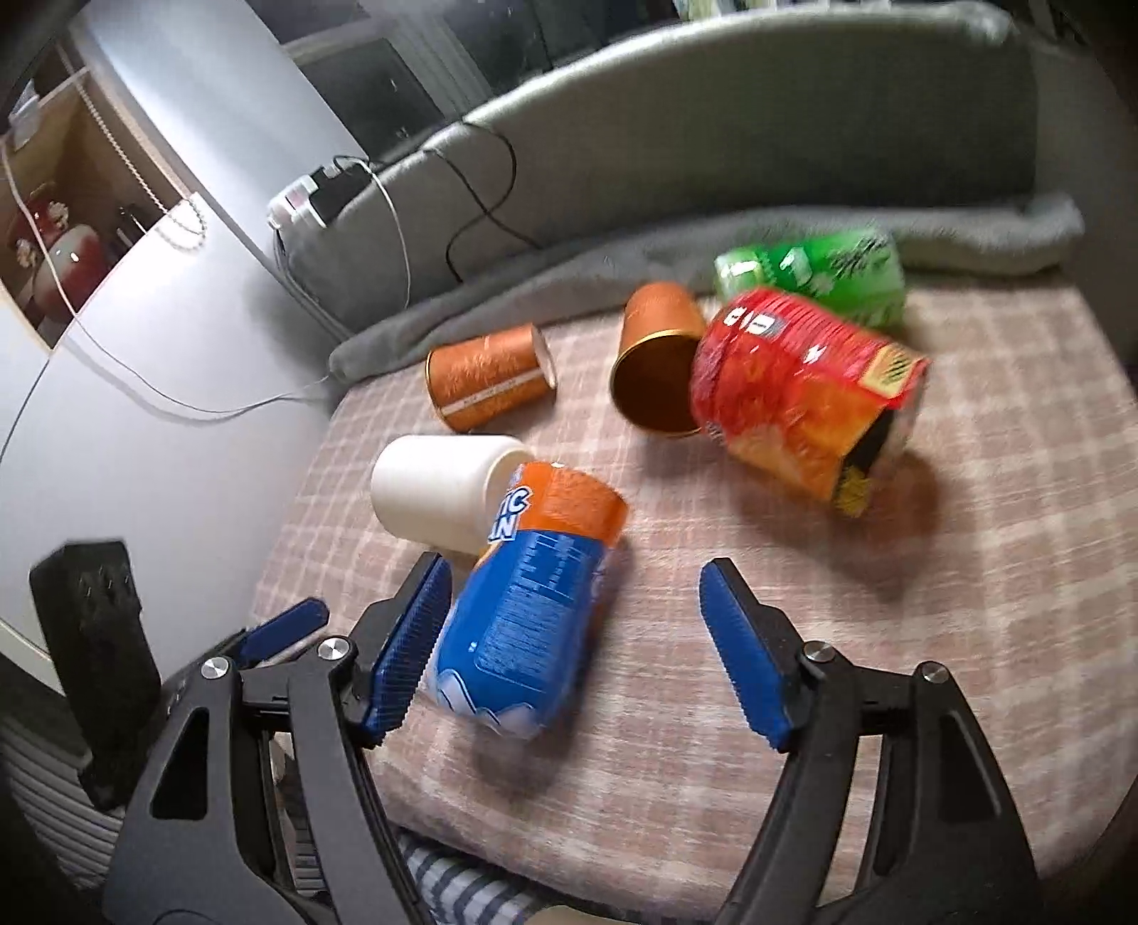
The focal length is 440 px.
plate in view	no
red-orange snack cup (x, y)	(804, 399)
the green cup range from camera (inches)	8
blue-and-orange cup pixel	(530, 591)
